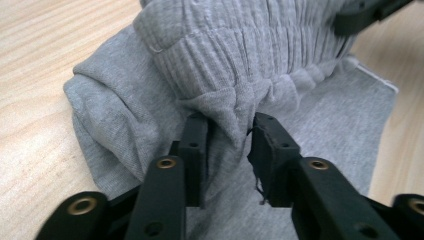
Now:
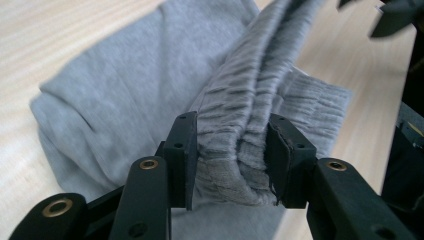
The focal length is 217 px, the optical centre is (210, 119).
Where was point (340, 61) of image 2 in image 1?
[393, 58]
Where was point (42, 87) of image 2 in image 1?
[76, 69]
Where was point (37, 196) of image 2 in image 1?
[68, 193]
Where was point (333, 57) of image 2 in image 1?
[385, 54]
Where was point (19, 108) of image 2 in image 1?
[51, 93]
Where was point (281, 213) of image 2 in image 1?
hidden
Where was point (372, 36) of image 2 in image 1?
moved
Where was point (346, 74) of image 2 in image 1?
[402, 73]
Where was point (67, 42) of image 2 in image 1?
[102, 25]
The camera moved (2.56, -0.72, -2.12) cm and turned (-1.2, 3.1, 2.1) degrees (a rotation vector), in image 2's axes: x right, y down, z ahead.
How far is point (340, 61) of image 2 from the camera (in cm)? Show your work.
Match in image 1: (393, 58)
Lens distortion: small
Corrected for the turn = (393, 58) rotated by (1.2, -3.1, -2.1) degrees = (373, 50)
Parallax in x = 373 - 340 = 33 px
Pixels from centre = 373 - 210 = 163 px
Depth = (focal length * move right - pixels from centre * move ahead) / parallax = (217 * 2.56 - 163 * (-2.12)) / 33 = (555.52 - (-345.56)) / 33 = 901.08 / 33 = 27.3 cm
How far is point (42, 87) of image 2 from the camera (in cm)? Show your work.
Match in image 1: (76, 69)
Lens distortion: small
Corrected for the turn = (76, 69) rotated by (1.2, -3.1, -2.1) degrees = (57, 68)
Parallax in y = 68 - 87 = -19 px
Pixels from centre = 68 - 119 = -51 px
Depth = (focal length * move down - pixels from centre * move ahead) / parallax = (217 * (-0.72) - (-51) * (-2.12)) / (-19) = (-156.24 - 108.12) / (-19) = -264.36 / (-19) = 13.9 cm
